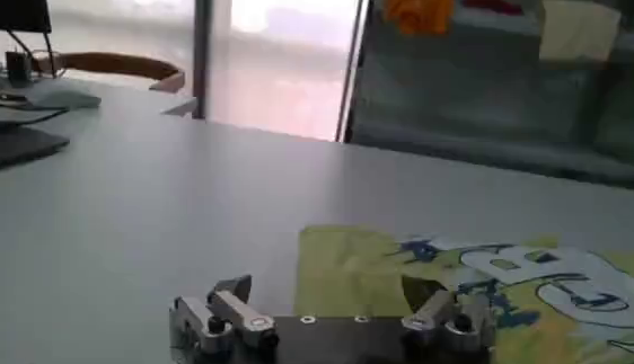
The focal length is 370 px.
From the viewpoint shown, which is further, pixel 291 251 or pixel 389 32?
pixel 389 32

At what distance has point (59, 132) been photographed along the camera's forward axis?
1.574 feet

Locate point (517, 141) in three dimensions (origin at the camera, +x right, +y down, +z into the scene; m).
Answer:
(0.669, -0.135, 1.262)

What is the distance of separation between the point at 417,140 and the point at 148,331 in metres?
1.064

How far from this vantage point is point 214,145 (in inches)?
20.65

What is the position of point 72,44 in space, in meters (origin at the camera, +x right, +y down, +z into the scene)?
(-1.163, -0.655, 1.741)

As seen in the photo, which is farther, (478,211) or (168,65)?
(168,65)

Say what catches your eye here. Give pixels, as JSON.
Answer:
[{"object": "T-shirt", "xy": [553, 329]}]

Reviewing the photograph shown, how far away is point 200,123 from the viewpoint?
0.624 m

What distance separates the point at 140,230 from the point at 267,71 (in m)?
1.513

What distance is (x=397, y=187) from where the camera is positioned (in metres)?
0.477

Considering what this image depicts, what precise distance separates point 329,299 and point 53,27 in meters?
2.096

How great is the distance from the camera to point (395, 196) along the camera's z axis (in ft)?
1.461

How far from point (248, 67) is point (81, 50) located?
0.818m

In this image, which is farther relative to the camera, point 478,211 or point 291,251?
point 478,211

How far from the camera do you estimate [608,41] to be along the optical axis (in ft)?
3.455

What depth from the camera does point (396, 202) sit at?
42.7cm

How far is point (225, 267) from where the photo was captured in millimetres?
262
